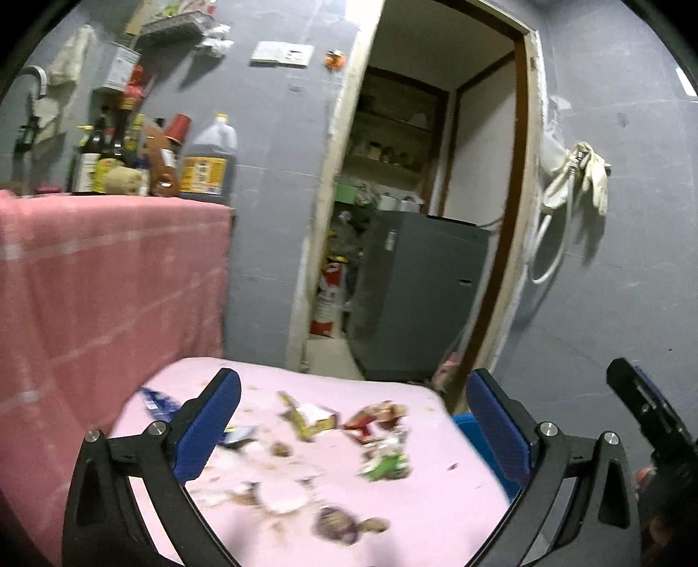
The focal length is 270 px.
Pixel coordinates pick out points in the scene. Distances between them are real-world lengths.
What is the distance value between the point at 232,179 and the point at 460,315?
116.1cm

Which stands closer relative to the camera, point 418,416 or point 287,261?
point 418,416

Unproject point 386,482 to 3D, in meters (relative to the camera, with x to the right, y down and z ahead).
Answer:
(0.039, 0.205, 0.235)

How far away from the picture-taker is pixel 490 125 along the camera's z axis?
121.8cm

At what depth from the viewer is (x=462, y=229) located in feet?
3.779

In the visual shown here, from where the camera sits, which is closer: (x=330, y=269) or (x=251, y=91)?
(x=251, y=91)

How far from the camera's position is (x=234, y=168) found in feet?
1.960

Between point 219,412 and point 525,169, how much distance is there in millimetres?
1111

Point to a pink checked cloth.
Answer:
[109,271]

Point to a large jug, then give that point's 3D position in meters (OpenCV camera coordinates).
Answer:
(210,164), at (-0.340, -0.313, 0.529)

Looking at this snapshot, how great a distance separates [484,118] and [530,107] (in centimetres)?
70.7

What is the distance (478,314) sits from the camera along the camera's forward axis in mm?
1000

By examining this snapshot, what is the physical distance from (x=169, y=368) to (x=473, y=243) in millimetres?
1276

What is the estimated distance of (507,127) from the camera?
1067 millimetres

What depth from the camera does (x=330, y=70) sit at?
1.863 ft

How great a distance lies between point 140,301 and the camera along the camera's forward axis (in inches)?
10.47

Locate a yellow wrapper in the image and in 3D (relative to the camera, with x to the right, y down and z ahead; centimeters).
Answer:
(306, 417), at (-5.3, 14.7, 29.1)

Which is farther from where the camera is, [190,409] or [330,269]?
[330,269]

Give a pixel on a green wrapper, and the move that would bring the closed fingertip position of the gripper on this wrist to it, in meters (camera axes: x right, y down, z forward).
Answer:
(386, 465), offset (0.038, 0.146, 0.107)

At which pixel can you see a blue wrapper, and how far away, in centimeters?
(157, 399), 23.4 centimeters

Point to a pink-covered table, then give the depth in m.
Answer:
(436, 515), 0.191 m

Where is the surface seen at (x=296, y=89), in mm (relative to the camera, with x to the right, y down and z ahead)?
(-150, -567, 573)

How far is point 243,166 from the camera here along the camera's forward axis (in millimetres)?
618
